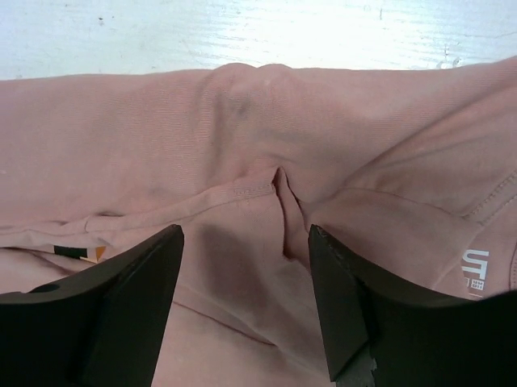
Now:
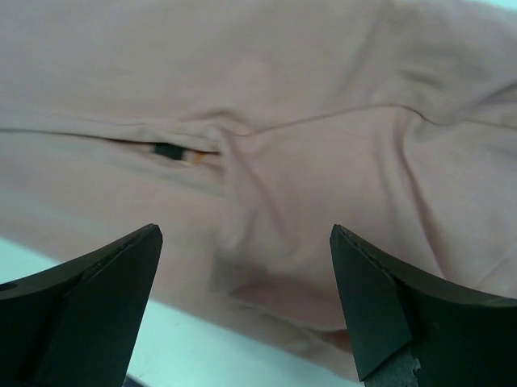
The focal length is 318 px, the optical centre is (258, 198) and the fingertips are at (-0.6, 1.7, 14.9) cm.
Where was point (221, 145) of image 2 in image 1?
[114, 238]
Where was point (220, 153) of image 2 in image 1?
[115, 246]
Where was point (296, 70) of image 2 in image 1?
[162, 159]
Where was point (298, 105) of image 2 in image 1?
[174, 192]
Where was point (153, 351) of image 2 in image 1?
out of view
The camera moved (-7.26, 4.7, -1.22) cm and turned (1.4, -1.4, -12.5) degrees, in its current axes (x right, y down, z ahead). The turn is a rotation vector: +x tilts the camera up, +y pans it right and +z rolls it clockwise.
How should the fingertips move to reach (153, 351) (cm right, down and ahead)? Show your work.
In image 1: out of view, so can't triangulate
Depth by eye ≈ 25.3 cm
Right of the camera ≈ -8.5 cm
Down from the camera ≈ 12.4 cm
From the fingertips = (right, down, depth) − fingertips = (-8.5, 12.4, 25.3) − (-0.6, 1.7, 14.9) = (-7.9, 10.7, 10.4) cm
Between the fingers? no
